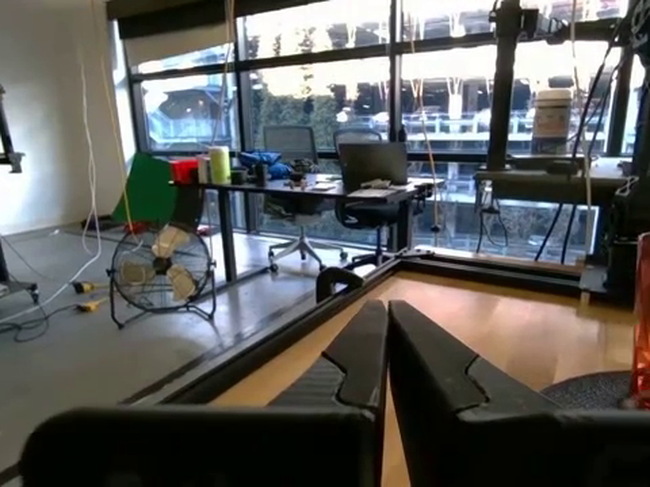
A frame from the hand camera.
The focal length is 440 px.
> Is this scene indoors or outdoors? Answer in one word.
Indoors
> What is the distance between the fan @ <160, 271> and the spot at pixel <186, 96>, measured point to point, in metres? Answer in JSON.
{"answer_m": 2.37}
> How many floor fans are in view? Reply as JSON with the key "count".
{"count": 1}
> Distance of the fan @ <160, 271> from the lens, in metres? Answer in JSON.
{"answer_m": 2.39}
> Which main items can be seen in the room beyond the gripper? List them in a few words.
Fan, desk, laptop, office chairs, windows
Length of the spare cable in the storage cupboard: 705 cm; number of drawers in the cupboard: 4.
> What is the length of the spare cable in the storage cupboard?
705 cm
